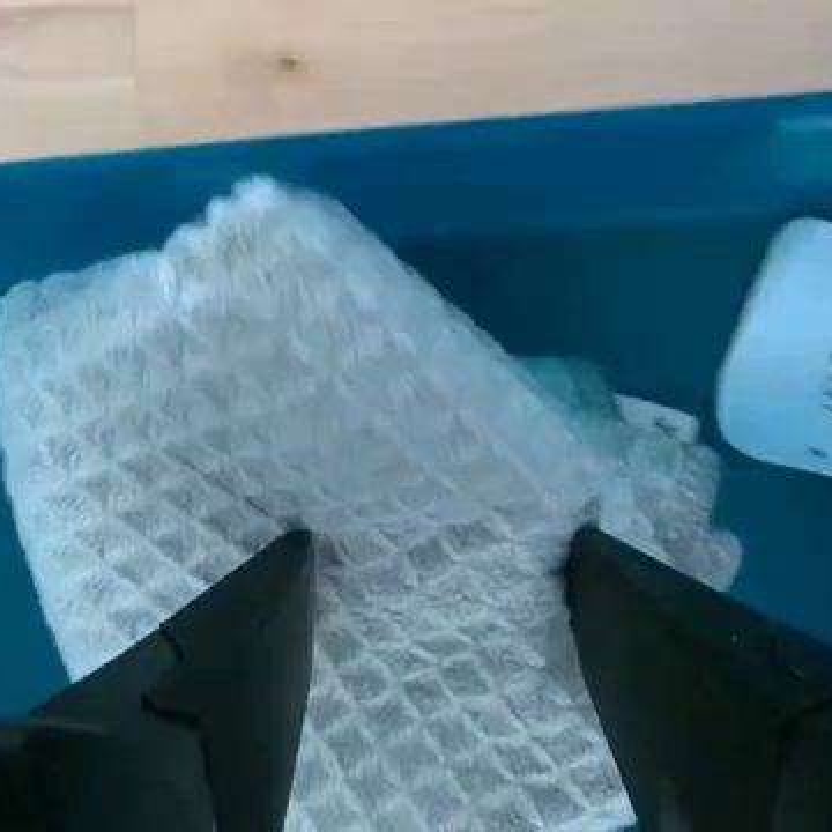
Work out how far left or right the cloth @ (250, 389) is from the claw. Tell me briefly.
Roughly 26mm left for the cloth @ (250, 389).
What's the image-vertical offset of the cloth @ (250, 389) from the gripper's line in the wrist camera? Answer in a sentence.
I'd say 24mm up.
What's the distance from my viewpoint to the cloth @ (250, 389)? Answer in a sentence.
I'd estimate 105mm.
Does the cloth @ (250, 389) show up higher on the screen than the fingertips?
Yes.
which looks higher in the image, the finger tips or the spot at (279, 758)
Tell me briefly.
The finger tips are higher in the image.
